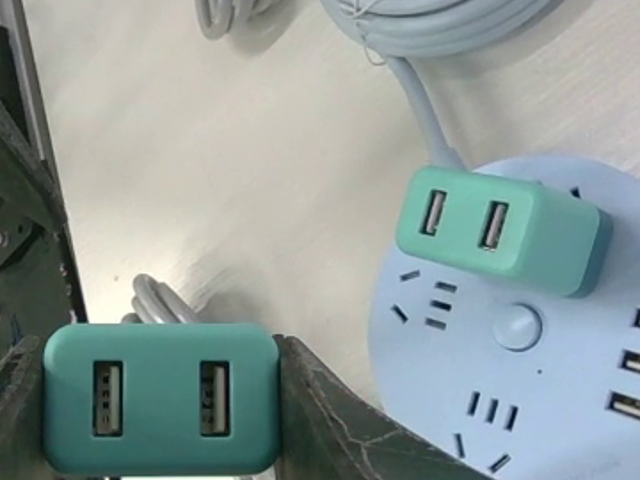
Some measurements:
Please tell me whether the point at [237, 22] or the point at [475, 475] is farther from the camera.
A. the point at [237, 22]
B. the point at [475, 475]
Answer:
A
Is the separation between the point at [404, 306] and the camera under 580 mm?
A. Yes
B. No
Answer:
A
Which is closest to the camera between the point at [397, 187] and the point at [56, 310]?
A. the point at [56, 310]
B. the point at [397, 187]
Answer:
B
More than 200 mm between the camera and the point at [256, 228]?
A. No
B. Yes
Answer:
B
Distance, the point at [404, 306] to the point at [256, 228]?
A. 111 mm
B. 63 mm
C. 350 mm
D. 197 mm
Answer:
A
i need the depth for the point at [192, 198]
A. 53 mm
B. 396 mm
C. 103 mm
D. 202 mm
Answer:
B
